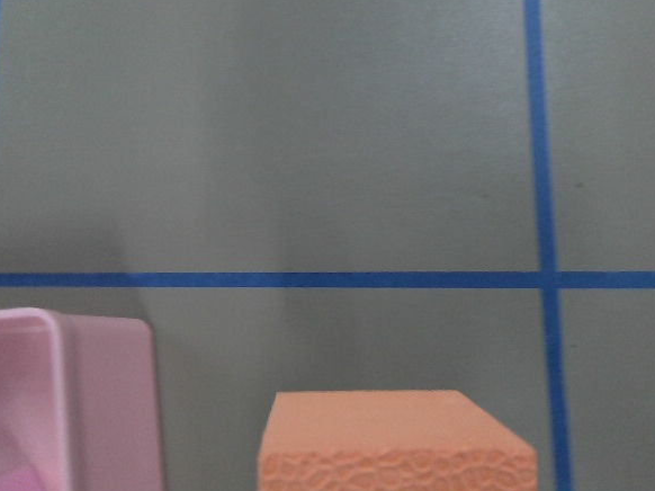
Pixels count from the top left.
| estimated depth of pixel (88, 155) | 38 cm |
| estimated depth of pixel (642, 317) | 30 cm |
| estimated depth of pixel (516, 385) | 31 cm |
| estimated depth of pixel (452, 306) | 32 cm |
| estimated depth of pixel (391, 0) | 34 cm |
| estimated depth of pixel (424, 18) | 34 cm |
